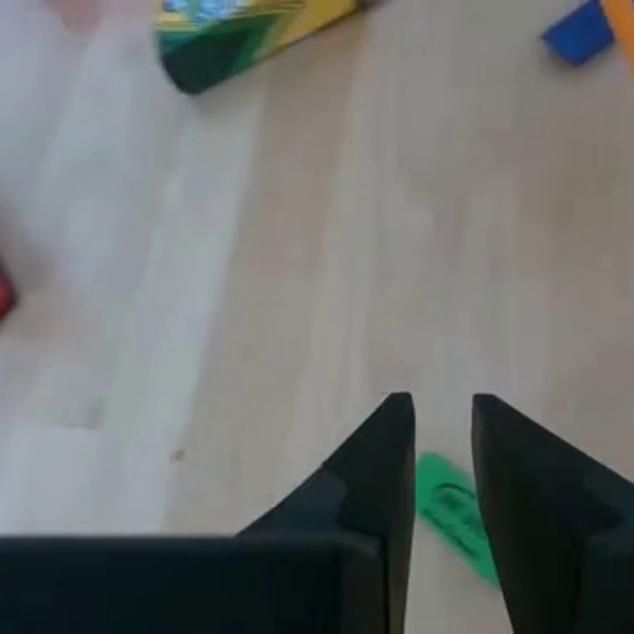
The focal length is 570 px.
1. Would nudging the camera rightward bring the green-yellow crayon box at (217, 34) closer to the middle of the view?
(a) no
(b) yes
a
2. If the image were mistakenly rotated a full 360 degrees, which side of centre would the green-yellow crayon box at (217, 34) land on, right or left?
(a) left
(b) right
a
